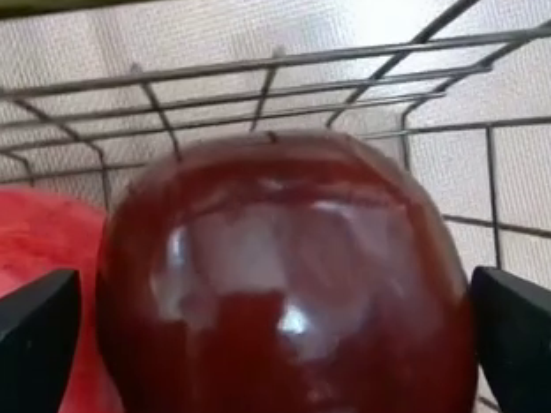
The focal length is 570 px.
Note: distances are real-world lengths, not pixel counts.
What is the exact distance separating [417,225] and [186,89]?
11.5cm

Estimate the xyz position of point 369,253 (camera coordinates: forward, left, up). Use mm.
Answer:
(87, -14, -7)

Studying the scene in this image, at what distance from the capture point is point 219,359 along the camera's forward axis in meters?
0.084

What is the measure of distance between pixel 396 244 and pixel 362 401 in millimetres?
24

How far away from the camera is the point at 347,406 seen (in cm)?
8.4

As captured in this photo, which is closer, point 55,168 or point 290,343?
point 290,343

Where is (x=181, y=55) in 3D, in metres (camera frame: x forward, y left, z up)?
(0.185, 0.031, 0.050)

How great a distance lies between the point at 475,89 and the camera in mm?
198

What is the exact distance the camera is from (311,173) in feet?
0.301

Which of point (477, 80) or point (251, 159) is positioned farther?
point (477, 80)

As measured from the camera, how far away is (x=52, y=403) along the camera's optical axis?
9.0cm

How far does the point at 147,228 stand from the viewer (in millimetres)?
90

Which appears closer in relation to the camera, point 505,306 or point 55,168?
point 505,306

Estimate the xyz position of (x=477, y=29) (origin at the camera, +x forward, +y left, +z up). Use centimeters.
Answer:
(19.6, -6.6, 5.9)

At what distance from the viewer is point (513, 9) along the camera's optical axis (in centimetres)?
19.7

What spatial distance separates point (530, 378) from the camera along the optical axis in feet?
0.300

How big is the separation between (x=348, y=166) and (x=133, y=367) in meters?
0.047

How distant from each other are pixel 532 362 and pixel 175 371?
0.054 metres

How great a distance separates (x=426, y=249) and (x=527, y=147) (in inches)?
5.11

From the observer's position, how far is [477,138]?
0.200 m

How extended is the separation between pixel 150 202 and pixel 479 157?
0.142m
